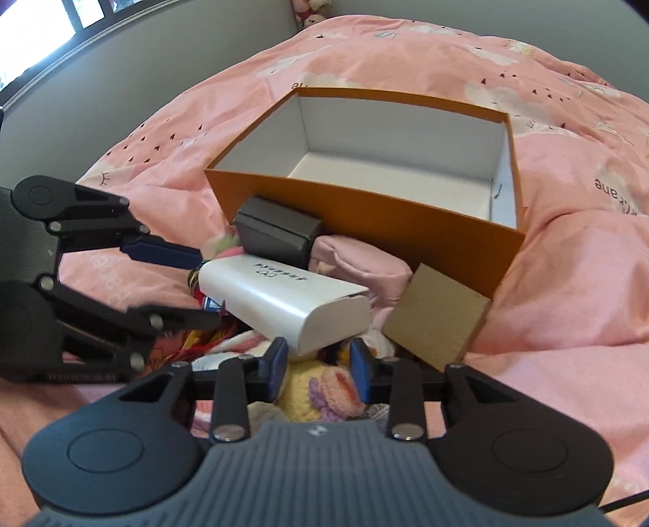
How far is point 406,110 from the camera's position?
0.345 meters

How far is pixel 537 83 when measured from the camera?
42.2 cm

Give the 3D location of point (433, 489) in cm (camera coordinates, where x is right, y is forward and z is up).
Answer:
(1.9, 3.7, -3.8)

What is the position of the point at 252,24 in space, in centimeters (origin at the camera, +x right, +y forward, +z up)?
(-39.0, 125.2, 134.6)

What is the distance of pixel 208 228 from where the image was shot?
33.7cm

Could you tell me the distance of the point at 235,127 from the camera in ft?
1.491

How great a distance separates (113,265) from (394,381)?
0.928 feet

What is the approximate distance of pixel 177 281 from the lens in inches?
10.37

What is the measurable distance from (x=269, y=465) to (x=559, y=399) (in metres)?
0.185

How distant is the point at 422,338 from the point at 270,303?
10.6cm

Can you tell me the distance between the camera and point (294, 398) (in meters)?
0.154

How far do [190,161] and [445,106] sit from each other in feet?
1.195

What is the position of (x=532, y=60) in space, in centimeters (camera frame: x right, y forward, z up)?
(60.3, 54.4, 58.2)

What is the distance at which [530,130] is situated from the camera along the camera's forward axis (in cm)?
38.7

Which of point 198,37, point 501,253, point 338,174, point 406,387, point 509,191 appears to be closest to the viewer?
point 406,387

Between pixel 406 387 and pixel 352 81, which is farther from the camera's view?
pixel 352 81

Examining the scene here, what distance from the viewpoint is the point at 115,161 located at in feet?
1.500

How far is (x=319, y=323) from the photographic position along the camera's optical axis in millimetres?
152

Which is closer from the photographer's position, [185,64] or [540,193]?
[540,193]

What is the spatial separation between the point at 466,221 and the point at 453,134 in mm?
214

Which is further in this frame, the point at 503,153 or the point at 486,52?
the point at 486,52

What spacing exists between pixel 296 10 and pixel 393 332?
2.028 m

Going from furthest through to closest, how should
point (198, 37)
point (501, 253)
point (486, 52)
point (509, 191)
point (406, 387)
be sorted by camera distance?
1. point (198, 37)
2. point (486, 52)
3. point (509, 191)
4. point (501, 253)
5. point (406, 387)
